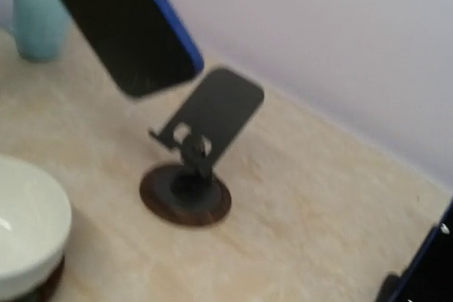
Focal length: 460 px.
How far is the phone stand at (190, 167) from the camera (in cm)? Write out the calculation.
Physical size ≈ 15.2 cm
Opposite edges: (173, 223), (221, 68)
Size in pixels = √((221 - 173)² + (223 - 68)²) = 162 px
Distance from the camera = focal length × physical size / size in pixels = 460 × 15.2 / 162 = 43.2 cm
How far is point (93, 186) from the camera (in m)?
0.441
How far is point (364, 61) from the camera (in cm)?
66.8
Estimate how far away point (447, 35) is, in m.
0.585
